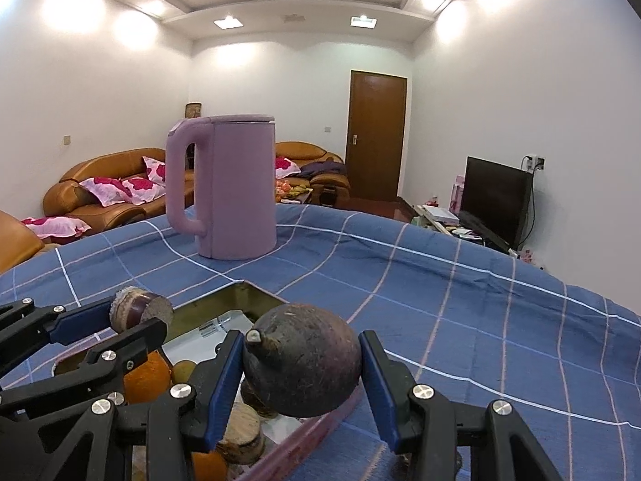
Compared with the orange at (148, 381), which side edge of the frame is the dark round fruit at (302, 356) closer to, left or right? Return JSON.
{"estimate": "right"}

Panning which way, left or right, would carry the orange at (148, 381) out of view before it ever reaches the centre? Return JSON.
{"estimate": "right"}

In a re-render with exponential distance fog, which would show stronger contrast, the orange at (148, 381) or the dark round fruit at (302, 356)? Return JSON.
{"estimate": "the dark round fruit"}

